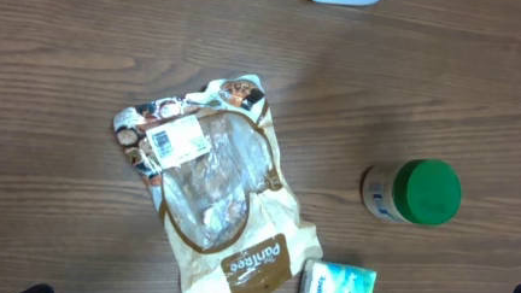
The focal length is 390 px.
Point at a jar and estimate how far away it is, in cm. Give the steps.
Location: (411, 192)
Endpoints: (362, 192), (461, 192)
Apparent size = 461 - 362 = 99 px
Physical size ≈ 10.0 cm
Distance from the camera = focal length · physical size / apparent size = 390 · 10.0 / 99 = 39.4 cm
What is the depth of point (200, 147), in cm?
37.4
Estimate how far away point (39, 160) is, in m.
0.36
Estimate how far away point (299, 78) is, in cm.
43.7
